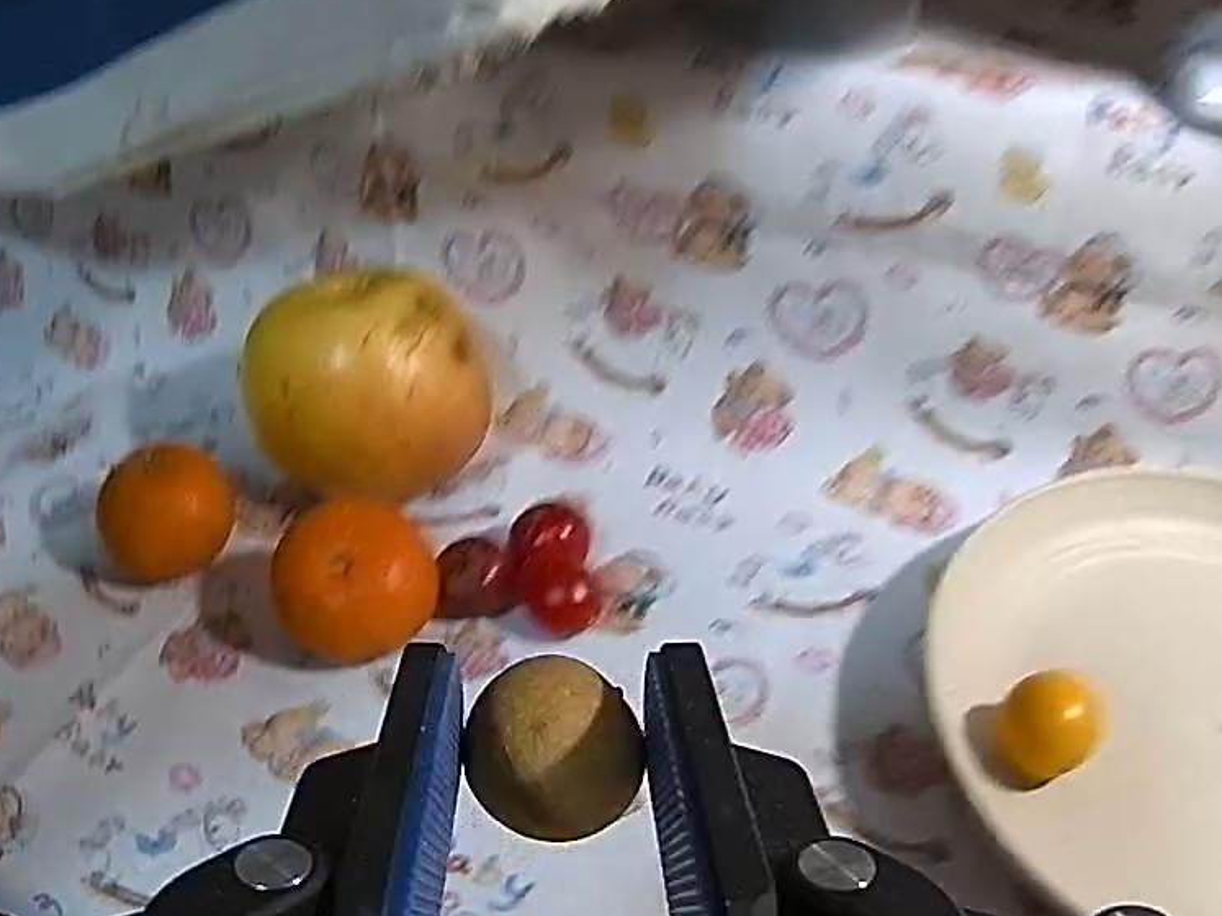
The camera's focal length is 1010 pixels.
What gripper opening do I need for the small brown round fruit at pixel (x=555, y=738)?
(A) 0.023 m
(B) 0.043 m
A
how far between the small yellow fruit at pixel (x=1046, y=730) and the small brown round fruit at pixel (x=555, y=738)
(A) 0.084 m
(B) 0.170 m
(C) 0.345 m
B
What distance separates the small yellow fruit at pixel (x=1046, y=730) from the camera?
(A) 0.571 m
(B) 0.357 m
(C) 0.913 m
(D) 0.223 m
D
